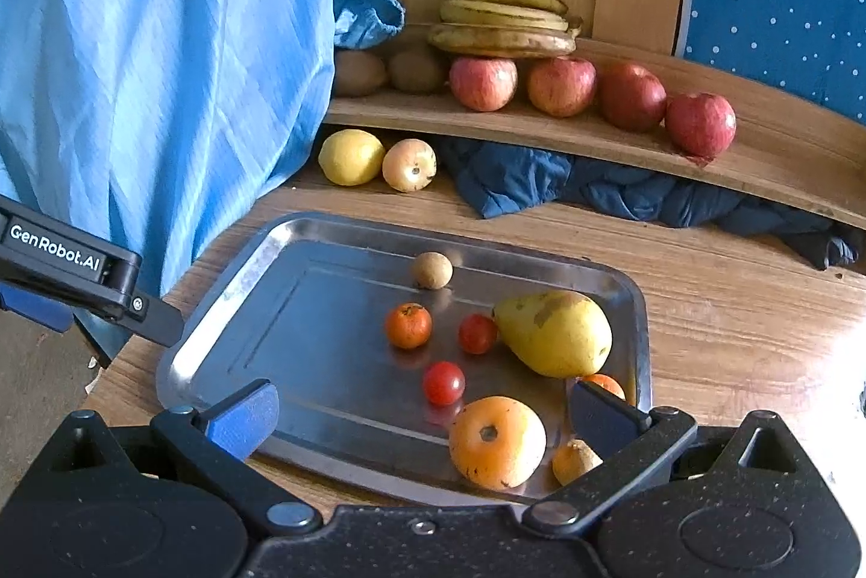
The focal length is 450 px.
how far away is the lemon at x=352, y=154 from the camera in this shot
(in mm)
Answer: Roughly 397 mm
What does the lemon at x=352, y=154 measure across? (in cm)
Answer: Roughly 5.9 cm
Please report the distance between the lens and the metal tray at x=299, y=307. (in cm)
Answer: Roughly 31.1 cm
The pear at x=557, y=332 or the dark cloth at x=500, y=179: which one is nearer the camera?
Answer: The pear
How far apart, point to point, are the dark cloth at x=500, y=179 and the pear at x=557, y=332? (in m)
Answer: Roughly 0.189 m
